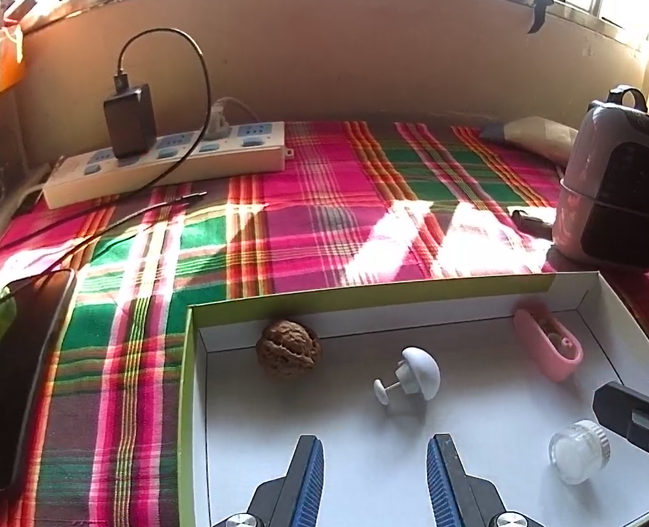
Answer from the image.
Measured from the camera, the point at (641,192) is 0.219m away.
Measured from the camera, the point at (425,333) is 0.213m away.
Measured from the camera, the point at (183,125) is 0.482m away.
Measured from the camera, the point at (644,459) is 0.145m away.
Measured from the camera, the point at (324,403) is 0.181m away.
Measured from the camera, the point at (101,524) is 0.131m away.
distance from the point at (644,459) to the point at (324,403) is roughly 0.179m
